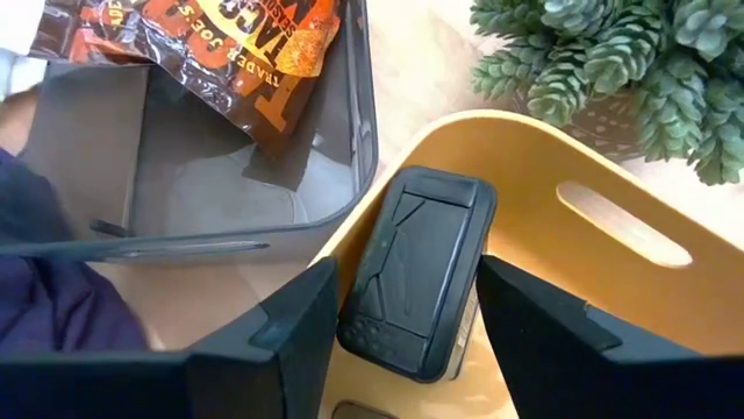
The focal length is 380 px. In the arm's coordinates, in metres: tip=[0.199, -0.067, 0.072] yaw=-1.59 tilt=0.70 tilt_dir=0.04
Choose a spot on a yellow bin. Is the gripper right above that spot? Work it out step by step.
Yellow bin: at (494, 146)
Where the gripper would land: (408, 273)
Error right in the picture ≈ 0.033 m
Error up in the picture ≈ 0.049 m
Picture right, in the arm's axes = (cos(yaw), sin(yaw)) = (cos(-1.59), sin(-1.59)) = (-0.019, -1.000)
Picture up, in the arm's axes = (-sin(yaw), cos(yaw)) = (1.000, -0.019)
Move = error right × picture right + error up × picture up = 0.033 × (-0.019, -1.000) + 0.049 × (1.000, -0.019) = (0.048, -0.034) m
New position = tip + move = (0.199, -0.067) + (0.048, -0.034) = (0.247, -0.101) m
Length of the move = √(0.048² + (-0.034)²) = 0.059 m
Lined up (within 0.02 m)? 0.059 ≥ 0.02, so no
